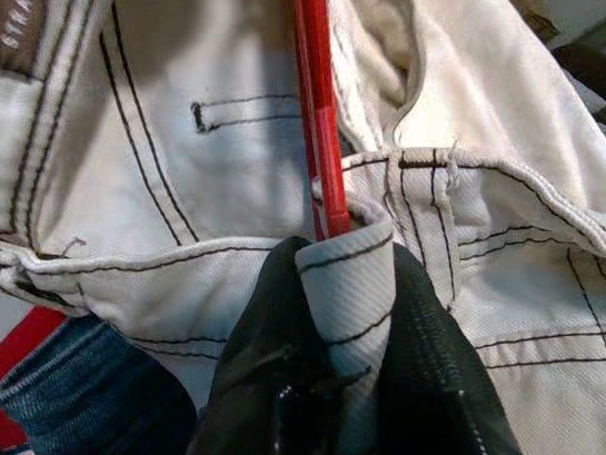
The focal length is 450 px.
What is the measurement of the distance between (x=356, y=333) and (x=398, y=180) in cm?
5.3

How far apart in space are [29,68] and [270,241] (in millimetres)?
64

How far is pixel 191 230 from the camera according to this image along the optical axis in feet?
0.395

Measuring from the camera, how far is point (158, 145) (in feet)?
0.396

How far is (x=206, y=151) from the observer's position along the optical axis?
0.119m

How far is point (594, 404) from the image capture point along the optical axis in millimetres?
98

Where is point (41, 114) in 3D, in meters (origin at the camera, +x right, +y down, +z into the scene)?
(-0.060, -0.026, 0.102)

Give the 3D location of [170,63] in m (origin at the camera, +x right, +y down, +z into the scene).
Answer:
(-0.035, -0.043, 0.117)

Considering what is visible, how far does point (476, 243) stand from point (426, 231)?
0.014m

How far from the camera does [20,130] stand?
101mm

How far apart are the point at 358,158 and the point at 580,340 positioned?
0.068 m

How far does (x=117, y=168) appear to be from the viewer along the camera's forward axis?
12.0 cm

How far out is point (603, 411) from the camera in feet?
0.318

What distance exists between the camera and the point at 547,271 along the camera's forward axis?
4.40 inches

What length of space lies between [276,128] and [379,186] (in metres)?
0.031

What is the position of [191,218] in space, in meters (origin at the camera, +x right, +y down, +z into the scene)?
(-0.030, -0.003, 0.121)

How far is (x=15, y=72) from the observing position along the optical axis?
3.76 inches

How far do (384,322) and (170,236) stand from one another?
0.243 feet
